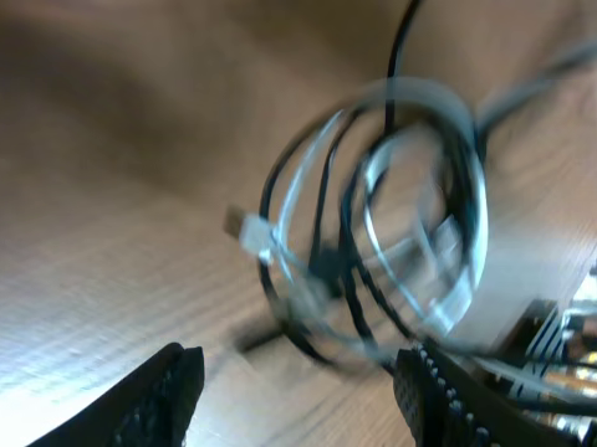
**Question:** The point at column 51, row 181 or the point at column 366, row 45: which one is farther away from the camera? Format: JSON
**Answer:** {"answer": "point at column 366, row 45"}

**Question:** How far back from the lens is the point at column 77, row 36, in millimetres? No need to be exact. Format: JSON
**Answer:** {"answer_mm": 182}

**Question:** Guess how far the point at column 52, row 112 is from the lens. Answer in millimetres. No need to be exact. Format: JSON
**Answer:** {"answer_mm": 175}

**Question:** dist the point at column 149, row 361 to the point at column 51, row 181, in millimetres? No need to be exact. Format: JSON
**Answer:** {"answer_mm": 132}

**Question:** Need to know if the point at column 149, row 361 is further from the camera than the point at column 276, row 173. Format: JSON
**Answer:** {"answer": false}

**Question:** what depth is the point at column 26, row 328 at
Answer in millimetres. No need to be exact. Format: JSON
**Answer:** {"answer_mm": 168}

